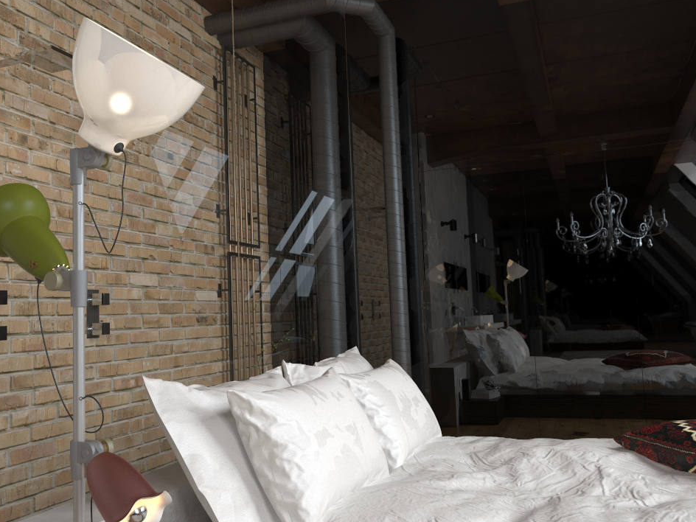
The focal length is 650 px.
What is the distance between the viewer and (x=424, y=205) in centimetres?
479

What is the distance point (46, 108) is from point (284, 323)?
155cm

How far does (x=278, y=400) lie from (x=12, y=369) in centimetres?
68

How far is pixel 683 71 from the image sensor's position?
167 inches

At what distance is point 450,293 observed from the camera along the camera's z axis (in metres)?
4.69

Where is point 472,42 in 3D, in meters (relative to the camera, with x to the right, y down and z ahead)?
(0.91, -1.59, 4.75)

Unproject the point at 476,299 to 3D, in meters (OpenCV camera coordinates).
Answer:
(0.91, 0.27, 4.62)

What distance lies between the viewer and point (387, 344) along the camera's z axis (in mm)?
4823

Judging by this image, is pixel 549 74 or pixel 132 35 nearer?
pixel 132 35

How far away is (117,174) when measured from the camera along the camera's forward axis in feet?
6.61

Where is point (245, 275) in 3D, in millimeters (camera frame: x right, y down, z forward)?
(-427, 60, 2716)

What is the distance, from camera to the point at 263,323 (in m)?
2.84

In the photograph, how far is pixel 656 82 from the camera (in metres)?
4.30

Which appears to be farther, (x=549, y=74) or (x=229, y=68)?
(x=549, y=74)

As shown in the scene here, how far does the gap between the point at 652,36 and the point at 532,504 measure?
3570mm

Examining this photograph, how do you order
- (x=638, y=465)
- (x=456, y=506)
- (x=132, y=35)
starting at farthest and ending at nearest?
(x=638, y=465), (x=132, y=35), (x=456, y=506)

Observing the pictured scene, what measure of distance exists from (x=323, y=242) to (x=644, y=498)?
6.71ft

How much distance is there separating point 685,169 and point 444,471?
2.99 metres

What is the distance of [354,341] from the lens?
389cm

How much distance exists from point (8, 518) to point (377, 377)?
145cm

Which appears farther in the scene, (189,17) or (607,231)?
(607,231)

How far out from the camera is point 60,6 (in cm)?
183

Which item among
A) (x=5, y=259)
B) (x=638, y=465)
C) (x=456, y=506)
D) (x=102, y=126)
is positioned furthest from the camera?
(x=638, y=465)
